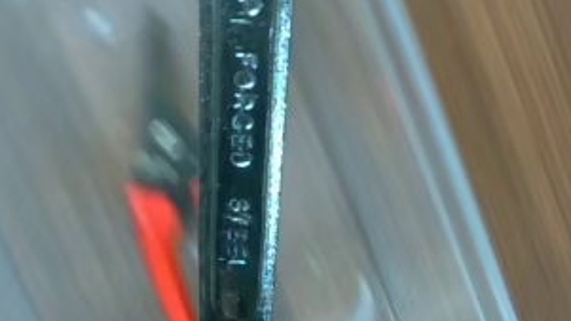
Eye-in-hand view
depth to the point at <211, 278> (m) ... 0.079
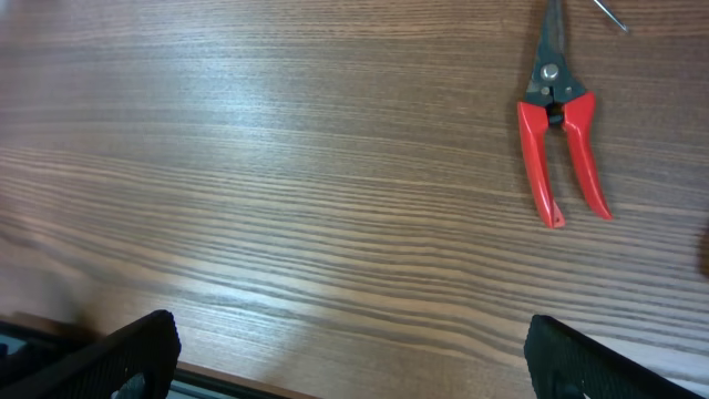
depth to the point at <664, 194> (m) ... 0.261
